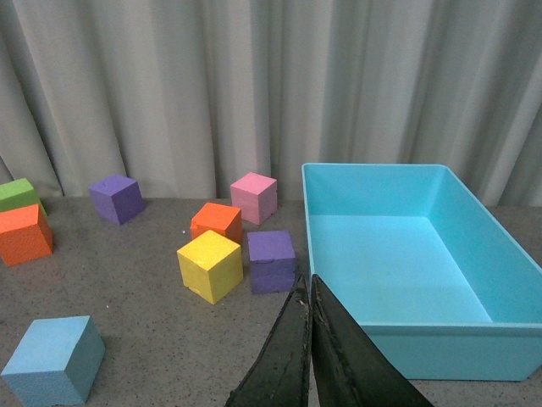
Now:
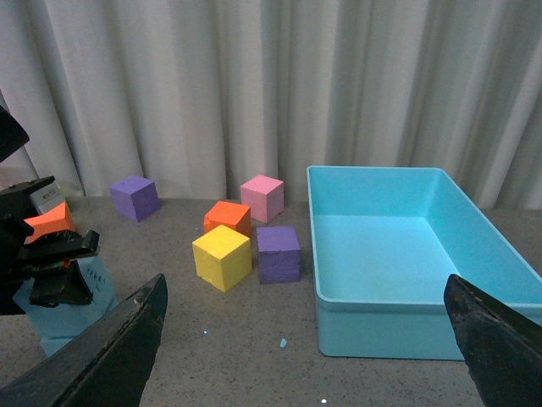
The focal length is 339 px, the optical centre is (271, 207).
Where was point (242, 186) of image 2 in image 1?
[232, 186]
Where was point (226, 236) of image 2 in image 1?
[214, 244]
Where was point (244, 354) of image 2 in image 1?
[234, 377]
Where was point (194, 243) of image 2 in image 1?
[179, 252]
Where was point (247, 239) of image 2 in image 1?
[238, 246]
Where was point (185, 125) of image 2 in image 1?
[169, 120]
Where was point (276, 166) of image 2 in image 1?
[269, 163]
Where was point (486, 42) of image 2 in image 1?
[495, 28]
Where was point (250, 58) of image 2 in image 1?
[238, 46]
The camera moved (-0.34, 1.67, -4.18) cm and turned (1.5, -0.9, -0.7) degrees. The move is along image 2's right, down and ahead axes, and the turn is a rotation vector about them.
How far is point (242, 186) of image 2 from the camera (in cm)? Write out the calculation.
Match in image 1: (232, 186)
Lens distortion: small
With the camera's turn undone = (232, 186) rotated by (-1.5, 0.9, 0.7) degrees = (238, 194)
Disparity in y = 194 - 186 = 8 px, too small to triangulate
Depth by eye ≈ 63.1 cm
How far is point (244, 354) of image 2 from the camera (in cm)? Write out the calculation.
Match in image 1: (234, 377)
Lens distortion: small
With the camera's turn undone = (234, 377) rotated by (-1.5, 0.9, 0.7) degrees = (237, 388)
Disparity in y = 388 - 354 = 34 px
Pixels from centre = 388 - 207 = 181 px
Depth = (focal length * move down - pixels from centre * move ahead) / disparity = (339 * 1.67 - 181 * (-4.18)) / 34 = (566.13 - (-756.58)) / 34 = 1322.71 / 34 = 38.9 cm
